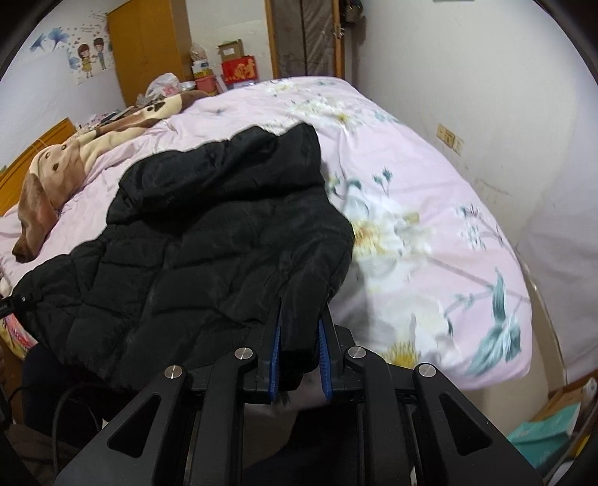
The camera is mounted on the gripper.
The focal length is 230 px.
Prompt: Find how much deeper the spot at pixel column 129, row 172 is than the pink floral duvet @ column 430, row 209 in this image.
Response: about 1.9 inches

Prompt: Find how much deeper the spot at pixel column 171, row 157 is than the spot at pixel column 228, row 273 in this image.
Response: about 3.6 inches

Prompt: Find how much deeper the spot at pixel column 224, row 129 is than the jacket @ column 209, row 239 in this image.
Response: about 14.0 inches

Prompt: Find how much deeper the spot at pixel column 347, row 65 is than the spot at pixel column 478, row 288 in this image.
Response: about 77.7 inches

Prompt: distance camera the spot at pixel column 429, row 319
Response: about 7.5 inches

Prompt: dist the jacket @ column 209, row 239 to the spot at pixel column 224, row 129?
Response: about 21.3 inches

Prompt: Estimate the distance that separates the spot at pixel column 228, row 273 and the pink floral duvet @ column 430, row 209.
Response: about 11.8 inches

